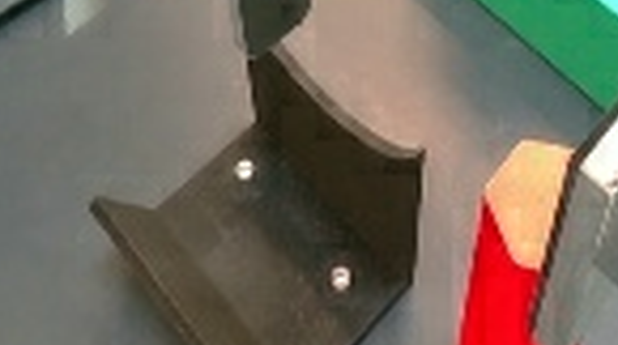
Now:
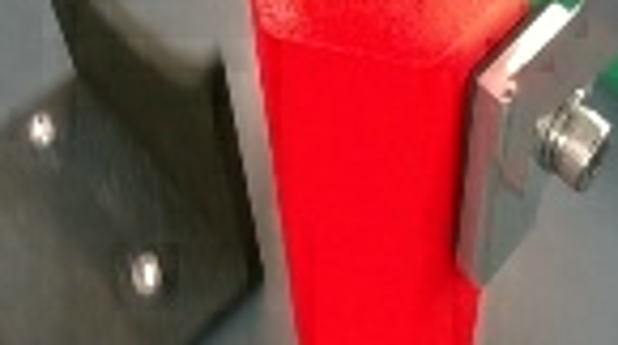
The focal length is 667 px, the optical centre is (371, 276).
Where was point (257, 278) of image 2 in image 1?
[411, 280]
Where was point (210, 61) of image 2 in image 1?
[417, 151]
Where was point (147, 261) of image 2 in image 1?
[340, 269]
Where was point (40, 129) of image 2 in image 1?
[244, 169]
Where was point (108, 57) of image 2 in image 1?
[308, 126]
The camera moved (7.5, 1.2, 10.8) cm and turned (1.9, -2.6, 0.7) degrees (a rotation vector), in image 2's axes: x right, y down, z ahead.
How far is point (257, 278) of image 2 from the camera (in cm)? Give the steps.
In image 1: (411, 280)
Lens distortion: small
With the camera's turn undone = (411, 280) rotated by (-1.9, 2.6, -0.7) degrees = (442, 302)
Parallax in x = 442 - 257 = 185 px
Pixels from centre = 442 - 371 = 71 px
Depth = (focal length · move right - pixels from centre · move ahead) / parallax = (667 · 7.5 - 71 · 10.8) / 185 = (5002.5 - 766.8) / 185 = 4235.7 / 185 = 22.9 cm
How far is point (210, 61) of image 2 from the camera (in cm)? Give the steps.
In image 1: (417, 151)
Lens distortion: small, but non-square pixels can throw off triangulation
Depth ≈ 17.7 cm
